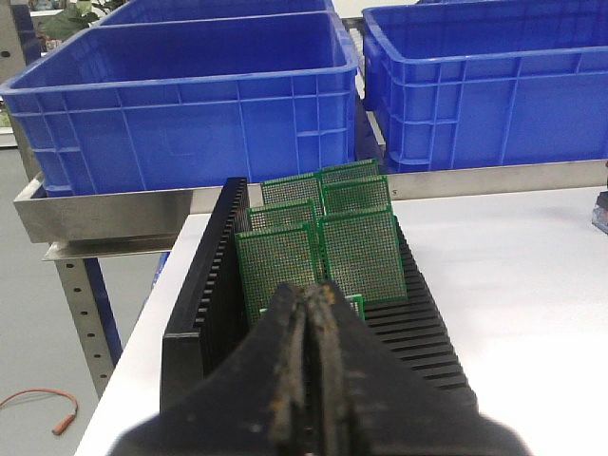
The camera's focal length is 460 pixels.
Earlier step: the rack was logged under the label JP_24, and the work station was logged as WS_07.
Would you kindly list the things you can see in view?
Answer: I can see green panels, a black rack, two blue bins, a white surface, a metal frame and an orange-red cable.
Which has the larger distance to the camera, the rack @ (199, 285) or the surface at (282, 222)?
Answer: the surface at (282, 222)
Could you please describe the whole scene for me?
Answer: A black rack holding several green, board-like panels stands on a white work surface. Behind it are two blue plastic bins, and a metal frame runs along the back of the surface. A dark, blurry part of the gripper shows at the bottom of the view.
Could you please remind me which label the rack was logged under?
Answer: The label was JP_24.
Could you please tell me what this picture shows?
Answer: It shows a black rack of green, board-like panels on a white surface, with blue plastic bins behind it.
